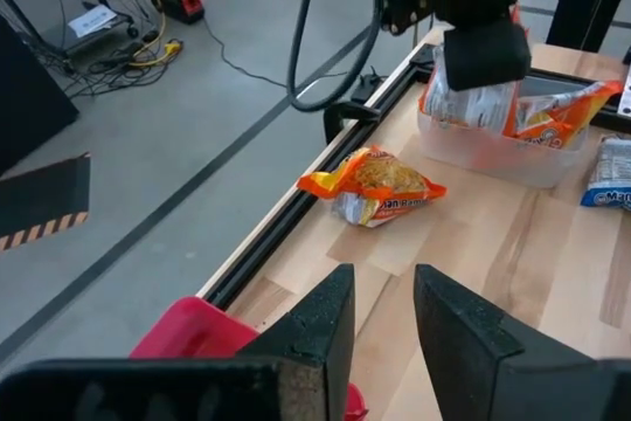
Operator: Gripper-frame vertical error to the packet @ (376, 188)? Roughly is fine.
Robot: down by 6 cm
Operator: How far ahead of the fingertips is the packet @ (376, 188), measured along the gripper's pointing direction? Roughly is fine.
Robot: 30 cm
